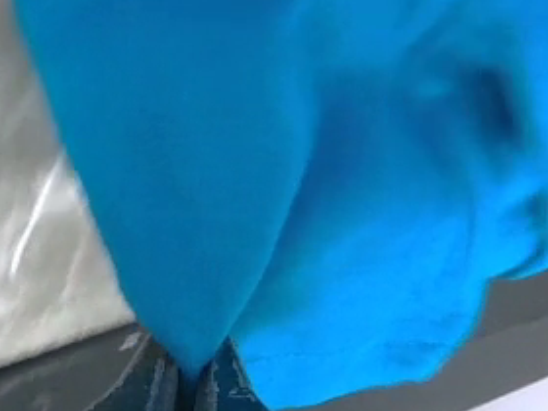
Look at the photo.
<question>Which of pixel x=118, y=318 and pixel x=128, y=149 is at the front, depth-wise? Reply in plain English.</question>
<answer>In the comparison between pixel x=118, y=318 and pixel x=128, y=149, the closer to the camera is pixel x=128, y=149.</answer>
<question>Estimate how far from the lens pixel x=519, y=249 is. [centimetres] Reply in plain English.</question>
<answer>Along the camera's viewing axis, pixel x=519, y=249 is 19.4 cm out.</answer>
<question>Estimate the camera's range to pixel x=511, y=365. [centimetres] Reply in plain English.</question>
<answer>Measured from the camera, pixel x=511, y=365 is 31.7 cm away.</answer>
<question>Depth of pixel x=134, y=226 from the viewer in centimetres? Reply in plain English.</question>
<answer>Measured from the camera, pixel x=134, y=226 is 15.6 cm away.</answer>
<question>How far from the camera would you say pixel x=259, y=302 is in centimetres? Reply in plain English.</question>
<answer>Pixel x=259, y=302 is at a depth of 15.5 cm.</answer>
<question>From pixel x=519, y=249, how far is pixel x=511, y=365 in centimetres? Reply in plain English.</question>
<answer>The actual distance between pixel x=519, y=249 and pixel x=511, y=365 is close to 13.9 cm.</answer>
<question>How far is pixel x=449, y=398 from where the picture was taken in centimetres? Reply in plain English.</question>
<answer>Along the camera's viewing axis, pixel x=449, y=398 is 31.2 cm out.</answer>
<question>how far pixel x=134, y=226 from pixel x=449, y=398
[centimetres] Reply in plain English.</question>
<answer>The estimated distance from pixel x=449, y=398 to pixel x=134, y=226 is 19.9 cm.</answer>
